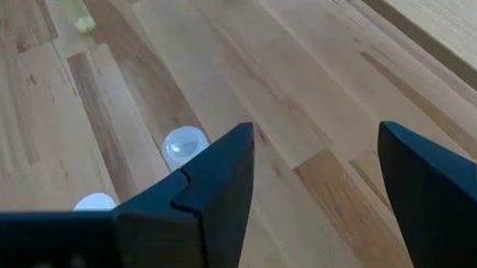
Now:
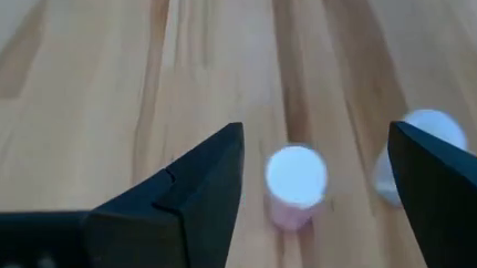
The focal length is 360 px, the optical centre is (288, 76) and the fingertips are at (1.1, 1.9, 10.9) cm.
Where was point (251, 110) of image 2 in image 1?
[80, 180]
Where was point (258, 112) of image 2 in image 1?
[86, 179]
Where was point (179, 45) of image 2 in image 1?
[2, 156]
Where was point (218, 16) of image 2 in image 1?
[32, 116]
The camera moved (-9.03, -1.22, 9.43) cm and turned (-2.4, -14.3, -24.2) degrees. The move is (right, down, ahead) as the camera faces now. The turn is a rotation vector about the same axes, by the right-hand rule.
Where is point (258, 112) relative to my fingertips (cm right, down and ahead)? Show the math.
In image 1: (86, 179)
Lens distortion: small
Corrected for the turn = (86, 179) rotated by (2.4, 14.3, 24.2) degrees = (172, 89)
Disparity in x = 172 - 258 = -86 px
Pixels from centre = 172 - 288 = -116 px
Depth = (focal length × move right - pixels from centre × move ahead) / disparity = (360 × (-9.03) - (-116) × 9.43) / (-86) = (-3250.8 - (-1093.88)) / (-86) = -2156.92 / (-86) = 25.1 cm
Right of the camera = (x - centre x) × depth / focal length = (258 - 288) × 25.1 / 360 = -2.1 cm
Down from the camera = (y - centre y) × depth / focal length = (112 - 76) × 25.1 / 360 = 2.5 cm
From the fingertips = (right, down, depth) - fingertips = (-2.1, 2.5, 25.1) - (1.1, 1.9, 10.9) = (-3.2, 0.6, 14.2) cm
Would the fingertips close on that exact spot? no
